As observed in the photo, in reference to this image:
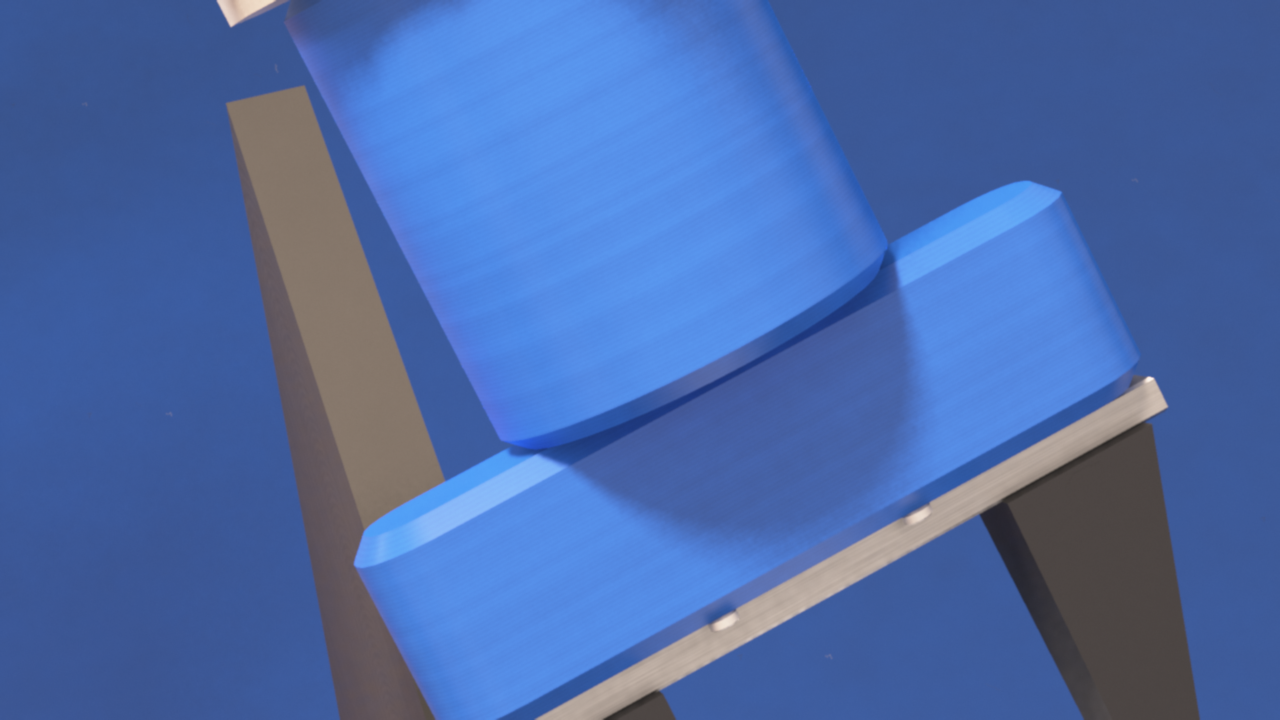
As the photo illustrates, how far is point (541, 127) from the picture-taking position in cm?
45.8

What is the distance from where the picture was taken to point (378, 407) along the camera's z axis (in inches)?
28.37

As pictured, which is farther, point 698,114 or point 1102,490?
point 1102,490

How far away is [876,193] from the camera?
2.357 meters

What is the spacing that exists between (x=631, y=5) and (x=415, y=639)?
100 millimetres

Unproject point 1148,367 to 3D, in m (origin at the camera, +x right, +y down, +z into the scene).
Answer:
(0.348, 0.005, 2.212)

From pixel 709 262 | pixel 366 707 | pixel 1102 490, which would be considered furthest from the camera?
pixel 366 707

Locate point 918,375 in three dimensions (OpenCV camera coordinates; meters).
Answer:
(0.042, 0.002, 0.489)

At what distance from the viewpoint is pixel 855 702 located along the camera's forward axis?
2012mm

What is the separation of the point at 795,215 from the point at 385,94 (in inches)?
2.43

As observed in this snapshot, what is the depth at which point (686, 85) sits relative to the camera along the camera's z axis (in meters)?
0.462

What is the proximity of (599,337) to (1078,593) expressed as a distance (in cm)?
9.1

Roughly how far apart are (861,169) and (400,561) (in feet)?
6.295

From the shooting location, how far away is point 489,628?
0.478 metres

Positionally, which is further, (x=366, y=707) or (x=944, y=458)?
(x=366, y=707)

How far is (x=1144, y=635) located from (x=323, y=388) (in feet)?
0.892

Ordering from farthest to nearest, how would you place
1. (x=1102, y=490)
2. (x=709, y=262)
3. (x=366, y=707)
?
1. (x=366, y=707)
2. (x=1102, y=490)
3. (x=709, y=262)

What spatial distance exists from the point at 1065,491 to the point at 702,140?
8.4 cm

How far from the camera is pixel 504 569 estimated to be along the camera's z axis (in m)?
0.478

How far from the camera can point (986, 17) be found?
2499 mm

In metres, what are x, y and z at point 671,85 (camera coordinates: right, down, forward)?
(0.004, -0.039, 0.461)

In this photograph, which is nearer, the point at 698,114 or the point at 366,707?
the point at 698,114

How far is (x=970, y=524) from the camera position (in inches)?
83.29
